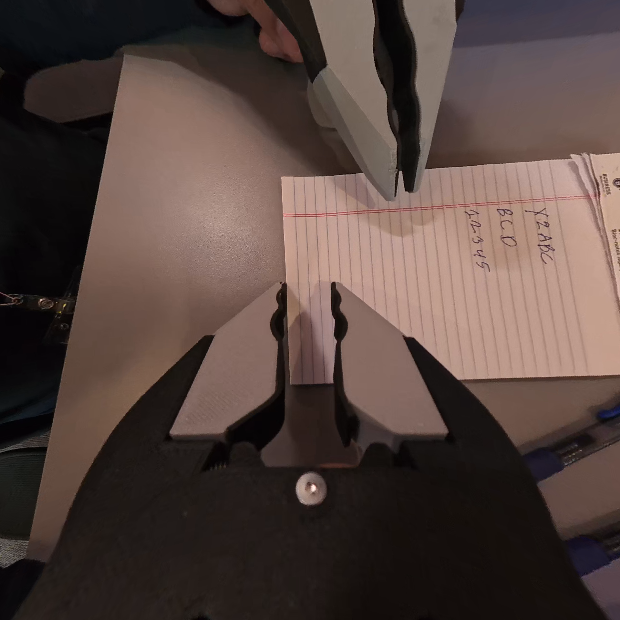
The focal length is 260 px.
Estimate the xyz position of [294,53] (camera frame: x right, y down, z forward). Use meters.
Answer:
(-0.009, -0.149, 0.151)

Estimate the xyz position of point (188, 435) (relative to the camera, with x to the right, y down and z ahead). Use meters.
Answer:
(-0.029, 0.030, 0.063)

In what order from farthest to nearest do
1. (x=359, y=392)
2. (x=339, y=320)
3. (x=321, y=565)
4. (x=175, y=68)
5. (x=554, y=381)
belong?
1. (x=175, y=68)
2. (x=554, y=381)
3. (x=339, y=320)
4. (x=359, y=392)
5. (x=321, y=565)

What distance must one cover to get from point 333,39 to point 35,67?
32.1 cm

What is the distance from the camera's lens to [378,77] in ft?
0.350

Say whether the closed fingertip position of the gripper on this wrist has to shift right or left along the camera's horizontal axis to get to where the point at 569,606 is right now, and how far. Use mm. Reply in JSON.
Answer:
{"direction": "right", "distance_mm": 40}

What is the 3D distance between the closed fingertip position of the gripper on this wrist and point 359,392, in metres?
0.089

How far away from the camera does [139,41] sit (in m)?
0.201

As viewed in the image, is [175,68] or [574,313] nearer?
[574,313]

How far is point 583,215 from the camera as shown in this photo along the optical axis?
0.154 m

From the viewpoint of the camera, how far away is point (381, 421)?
66mm

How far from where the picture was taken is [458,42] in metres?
0.176

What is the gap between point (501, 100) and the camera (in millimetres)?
169

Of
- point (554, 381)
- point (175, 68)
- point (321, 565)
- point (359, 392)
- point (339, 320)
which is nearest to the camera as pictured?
point (321, 565)

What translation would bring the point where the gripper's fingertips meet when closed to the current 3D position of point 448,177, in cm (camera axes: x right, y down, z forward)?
(8.7, -6.8, 1.0)

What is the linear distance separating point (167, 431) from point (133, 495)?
1.4 centimetres

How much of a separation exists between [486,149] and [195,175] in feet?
0.622

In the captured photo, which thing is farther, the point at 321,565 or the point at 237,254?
the point at 237,254

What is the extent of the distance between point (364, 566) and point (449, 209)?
0.175 meters

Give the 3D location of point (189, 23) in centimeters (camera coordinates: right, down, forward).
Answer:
(-8.9, -21.2, 19.2)

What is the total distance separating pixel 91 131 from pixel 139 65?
0.207 metres

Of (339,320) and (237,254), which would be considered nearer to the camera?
(339,320)

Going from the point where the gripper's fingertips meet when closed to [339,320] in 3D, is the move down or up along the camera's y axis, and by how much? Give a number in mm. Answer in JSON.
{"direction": "down", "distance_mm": 19}

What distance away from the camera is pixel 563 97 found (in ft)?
0.545

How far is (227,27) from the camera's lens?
19.3 centimetres

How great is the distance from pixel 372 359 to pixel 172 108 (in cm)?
22.1

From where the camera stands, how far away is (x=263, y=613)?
0.037 m
